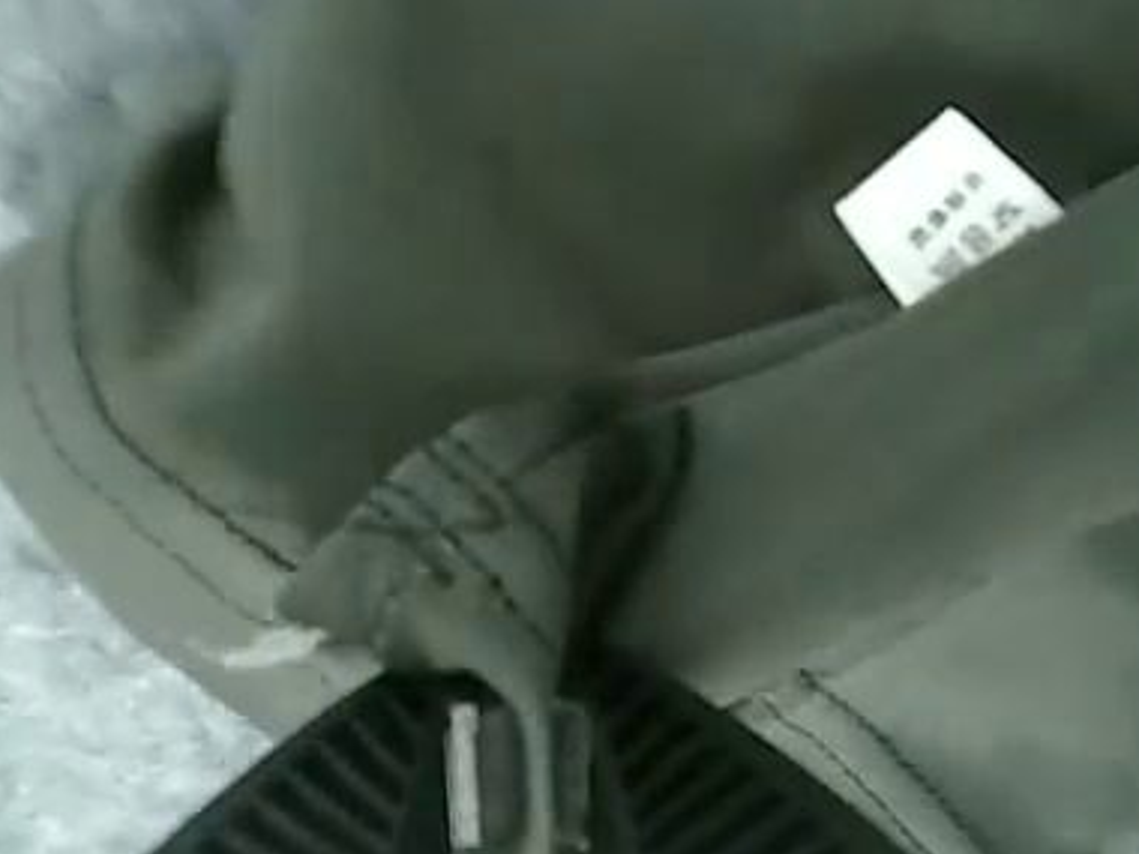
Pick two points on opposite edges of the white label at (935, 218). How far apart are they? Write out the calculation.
Actual size ≈ 1.8 cm
Edges: (876, 271), (1009, 154)
Size in pixels = √((1009 − 876)² + (271 − 154)²) = 177 px
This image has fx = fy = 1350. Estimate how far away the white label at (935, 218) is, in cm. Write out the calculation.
Depth = focal length × actual size ÷ size in pixels = 1350 × 1.8 ÷ 177 = 13.7 cm
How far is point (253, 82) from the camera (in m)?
0.142
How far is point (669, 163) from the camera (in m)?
0.146
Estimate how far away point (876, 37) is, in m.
0.141
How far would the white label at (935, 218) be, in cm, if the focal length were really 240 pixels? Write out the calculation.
Depth = focal length × actual size ÷ size in pixels = 240 × 1.8 ÷ 177 = 2.4 cm
